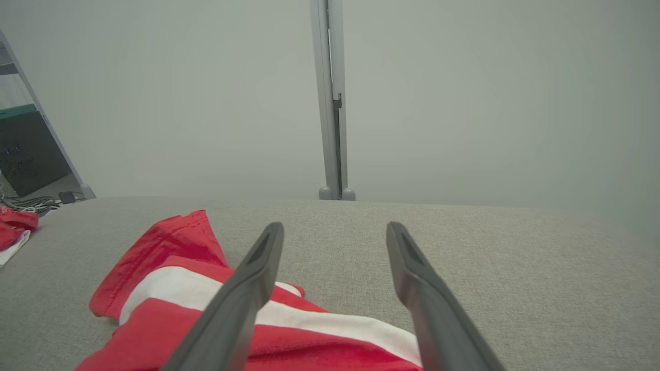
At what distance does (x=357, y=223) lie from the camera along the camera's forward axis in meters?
0.376

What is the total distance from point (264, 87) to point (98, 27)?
50.4 cm

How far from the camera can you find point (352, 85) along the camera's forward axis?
0.633m

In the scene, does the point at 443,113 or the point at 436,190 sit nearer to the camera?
the point at 443,113

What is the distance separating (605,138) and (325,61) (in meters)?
0.686

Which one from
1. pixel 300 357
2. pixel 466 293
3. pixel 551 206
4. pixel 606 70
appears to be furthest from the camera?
pixel 551 206

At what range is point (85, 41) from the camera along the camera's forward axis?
69.9 cm

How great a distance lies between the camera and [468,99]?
0.593 m

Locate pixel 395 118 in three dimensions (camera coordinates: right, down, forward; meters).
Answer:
(0.166, -0.223, 0.650)

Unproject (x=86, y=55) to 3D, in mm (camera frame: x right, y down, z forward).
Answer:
(-724, -445, 720)

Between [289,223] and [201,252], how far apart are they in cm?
14.8

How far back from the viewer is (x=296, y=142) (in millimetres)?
742

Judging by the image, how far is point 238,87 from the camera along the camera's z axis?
2.275 ft

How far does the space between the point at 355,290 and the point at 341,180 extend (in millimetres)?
549

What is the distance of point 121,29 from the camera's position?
665 mm

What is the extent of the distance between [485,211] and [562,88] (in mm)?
404

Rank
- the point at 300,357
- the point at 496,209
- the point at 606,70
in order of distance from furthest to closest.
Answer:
1. the point at 606,70
2. the point at 496,209
3. the point at 300,357

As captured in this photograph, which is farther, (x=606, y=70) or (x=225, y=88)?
(x=225, y=88)

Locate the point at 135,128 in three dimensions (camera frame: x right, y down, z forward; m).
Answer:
(-0.636, -0.253, 0.817)

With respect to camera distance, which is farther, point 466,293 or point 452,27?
point 452,27

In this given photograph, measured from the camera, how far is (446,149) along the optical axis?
0.660 metres

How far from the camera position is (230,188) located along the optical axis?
0.870 metres

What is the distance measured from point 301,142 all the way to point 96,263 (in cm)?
53.7
